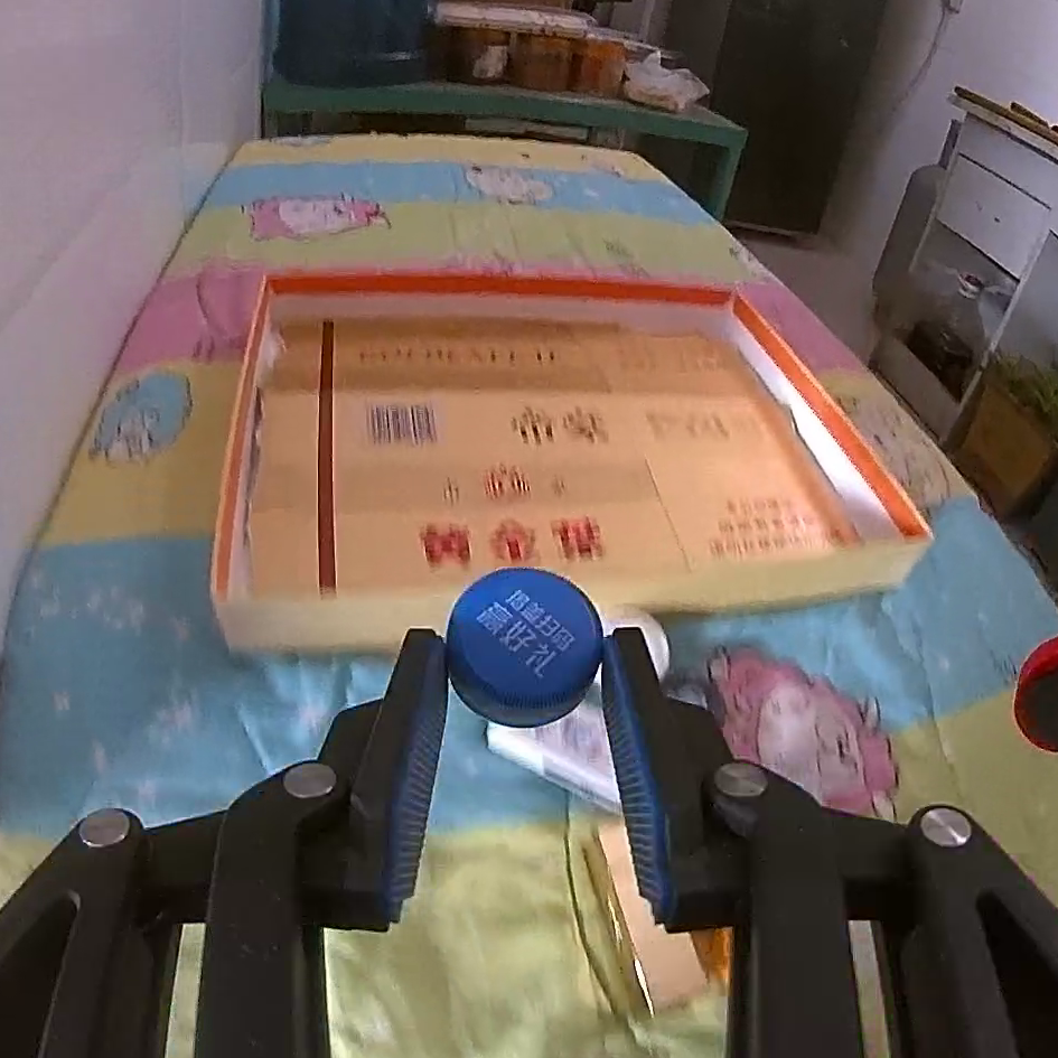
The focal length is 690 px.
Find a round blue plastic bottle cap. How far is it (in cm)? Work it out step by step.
Position in the image: (525, 640)
Edge pixels: (525, 569), (525, 726)
Span in pixels = 726 - 569 = 157 px
True span: about 2.9 cm
Distance from the camera = focal length * true span / span in pixels = 690 * 2.9 / 157 = 12.7 cm
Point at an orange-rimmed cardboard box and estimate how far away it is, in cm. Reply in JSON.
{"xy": [425, 429], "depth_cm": 31.8}
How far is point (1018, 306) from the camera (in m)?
1.140
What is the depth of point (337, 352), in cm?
36.1
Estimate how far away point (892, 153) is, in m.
1.951
